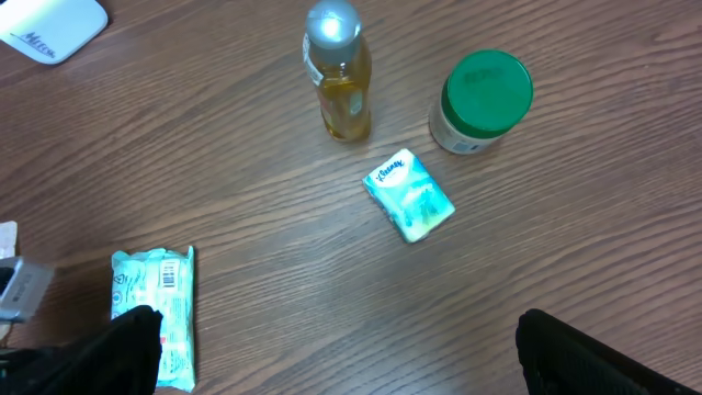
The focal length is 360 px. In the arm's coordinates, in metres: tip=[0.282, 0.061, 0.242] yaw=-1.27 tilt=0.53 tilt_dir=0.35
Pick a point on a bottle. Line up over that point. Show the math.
Bottle: at (338, 70)
Going straight down, the gripper lands at: (356, 260)
Gap right in the picture ≈ -0.011 m
Gap up in the picture ≈ 0.126 m
Picture right, in the arm's axes = (cos(yaw), sin(yaw)) = (cos(-1.27), sin(-1.27)) = (0.296, -0.955)
Picture up, in the arm's axes = (-sin(yaw), cos(yaw)) = (0.955, 0.296)
Move = gap right · picture right + gap up · picture up = -0.011 · (0.296, -0.955) + 0.126 · (0.955, 0.296) = (0.117, 0.048) m
Goal = tip + move = (0.282, 0.061) + (0.117, 0.048) = (0.399, 0.109) m
Distance to move = √(0.117² + 0.048²) = 0.126 m
Lined up already (within 0.02 m)? 0.126 ≥ 0.02, so no
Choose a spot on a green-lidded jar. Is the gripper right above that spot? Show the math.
Green-lidded jar: at (483, 100)
Going straight down, the gripper lands at: (356, 260)
Gap right in the picture ≈ 0.096 m
Gap up in the picture ≈ 0.126 m
Picture right, in the arm's axes = (cos(yaw), sin(yaw)) = (cos(-1.27), sin(-1.27)) = (0.296, -0.955)
Picture up, in the arm's axes = (-sin(yaw), cos(yaw)) = (0.955, 0.296)
Move = gap right · picture right + gap up · picture up = 0.096 · (0.296, -0.955) + 0.126 · (0.955, 0.296) = (0.149, -0.054) m
Goal = tip + move = (0.282, 0.061) + (0.149, -0.054) = (0.431, 0.007) m
Distance to move = √(0.149² + (-0.054)²) = 0.158 m
Lined up (within 0.02 m)? 0.158 ≥ 0.02, so no
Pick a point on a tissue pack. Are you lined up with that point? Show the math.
Tissue pack: at (408, 195)
Going straight down, the gripper lands at: (356, 260)
Gap right in the picture ≈ 0.047 m
Gap up in the picture ≈ 0.059 m
Picture right, in the arm's axes = (cos(yaw), sin(yaw)) = (cos(-1.27), sin(-1.27)) = (0.296, -0.955)
Picture up, in the arm's axes = (-sin(yaw), cos(yaw)) = (0.955, 0.296)
Move = gap right · picture right + gap up · picture up = 0.047 · (0.296, -0.955) + 0.059 · (0.955, 0.296) = (0.070, -0.027) m
Goal = tip + move = (0.282, 0.061) + (0.070, -0.027) = (0.352, 0.034) m
Distance to move = √(0.070² + (-0.027)²) = 0.075 m
Lined up (within 0.02 m)? 0.075 ≥ 0.02, so no
